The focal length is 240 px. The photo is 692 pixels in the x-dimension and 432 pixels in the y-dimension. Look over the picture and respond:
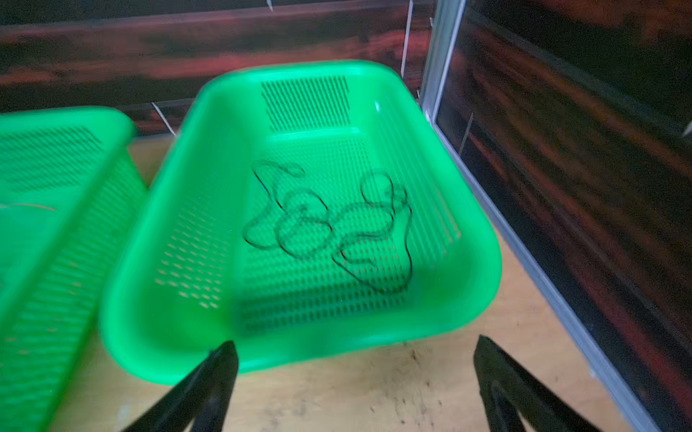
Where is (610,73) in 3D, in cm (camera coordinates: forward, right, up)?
(21.3, 23.0, 11.6)

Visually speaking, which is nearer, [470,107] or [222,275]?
[222,275]

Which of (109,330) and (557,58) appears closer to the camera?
(109,330)

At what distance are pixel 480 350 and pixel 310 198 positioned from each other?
26.3 centimetres

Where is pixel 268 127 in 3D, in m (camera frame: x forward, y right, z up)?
(0.394, -0.134, 0.132)

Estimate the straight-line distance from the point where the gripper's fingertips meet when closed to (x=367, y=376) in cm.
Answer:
13.6

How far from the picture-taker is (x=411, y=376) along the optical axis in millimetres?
205

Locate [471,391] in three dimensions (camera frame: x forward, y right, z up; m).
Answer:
(0.198, 0.099, -0.135)

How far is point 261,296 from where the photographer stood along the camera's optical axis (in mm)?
242

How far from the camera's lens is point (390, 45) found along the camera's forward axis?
418 millimetres

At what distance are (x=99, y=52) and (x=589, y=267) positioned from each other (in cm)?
69.2

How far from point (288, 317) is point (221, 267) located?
8.3 centimetres

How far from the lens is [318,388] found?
7.89 inches

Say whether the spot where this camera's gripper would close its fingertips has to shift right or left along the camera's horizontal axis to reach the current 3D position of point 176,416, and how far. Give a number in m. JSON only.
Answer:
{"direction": "left", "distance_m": 0.049}

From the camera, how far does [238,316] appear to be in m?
0.229

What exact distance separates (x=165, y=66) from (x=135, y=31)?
1.88 inches

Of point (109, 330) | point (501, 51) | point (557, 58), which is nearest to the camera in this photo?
point (109, 330)

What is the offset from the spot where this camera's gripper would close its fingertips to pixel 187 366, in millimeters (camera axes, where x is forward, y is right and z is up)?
(35, -89, -26)

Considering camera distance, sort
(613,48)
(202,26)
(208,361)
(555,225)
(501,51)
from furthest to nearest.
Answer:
(202,26)
(501,51)
(555,225)
(613,48)
(208,361)

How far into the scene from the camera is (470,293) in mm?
151

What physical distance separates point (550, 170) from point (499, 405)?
0.950ft

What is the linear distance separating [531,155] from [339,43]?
0.332 meters

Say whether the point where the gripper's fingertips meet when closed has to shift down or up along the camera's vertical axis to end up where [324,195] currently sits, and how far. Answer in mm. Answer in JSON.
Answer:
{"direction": "up", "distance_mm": 74}

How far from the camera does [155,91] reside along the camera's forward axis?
409 mm

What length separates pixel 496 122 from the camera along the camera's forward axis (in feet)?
1.163

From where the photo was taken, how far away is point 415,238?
0.268m

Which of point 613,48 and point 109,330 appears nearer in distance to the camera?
point 109,330
